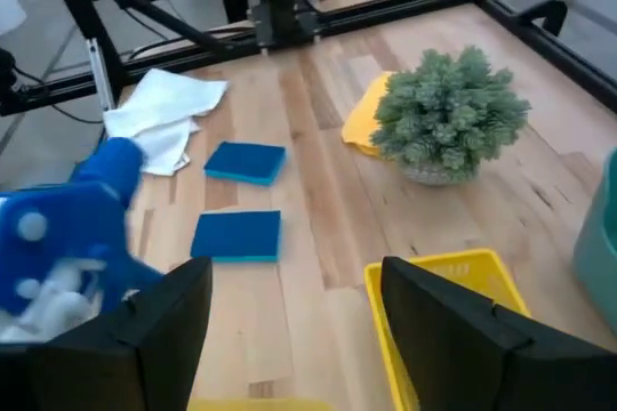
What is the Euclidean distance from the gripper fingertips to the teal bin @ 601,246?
31.6cm.
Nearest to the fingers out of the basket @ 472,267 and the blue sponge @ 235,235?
The basket.
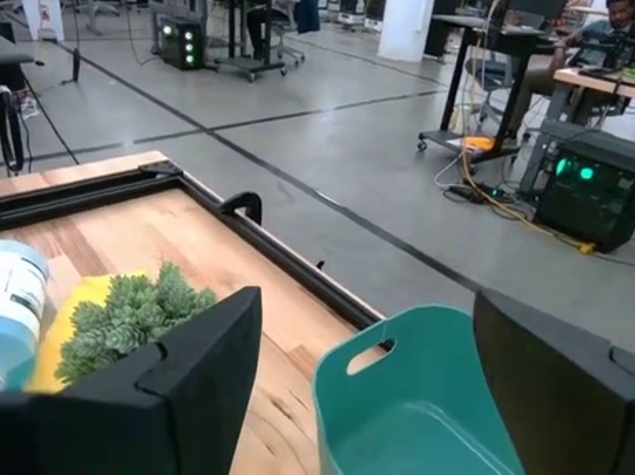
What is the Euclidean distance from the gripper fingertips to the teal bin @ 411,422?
38.9cm.
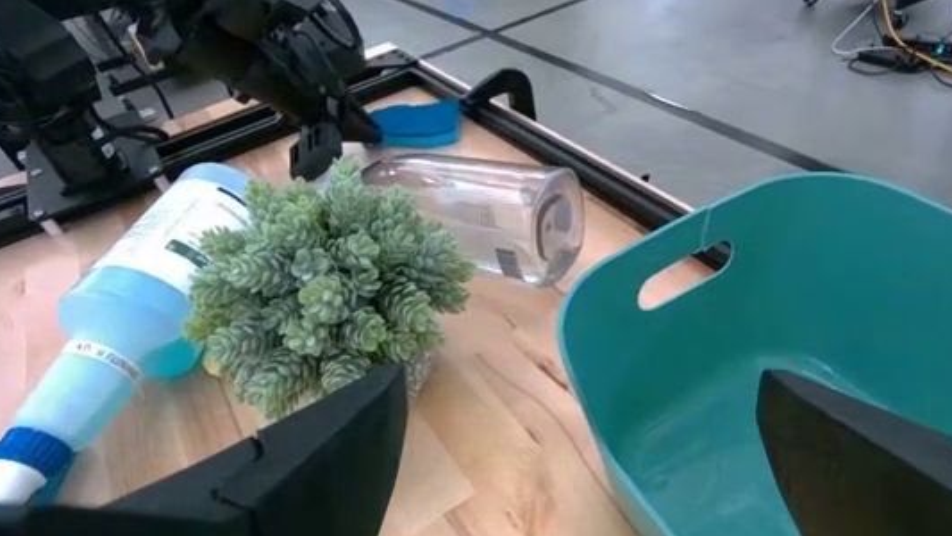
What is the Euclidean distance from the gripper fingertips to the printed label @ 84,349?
37.0cm.
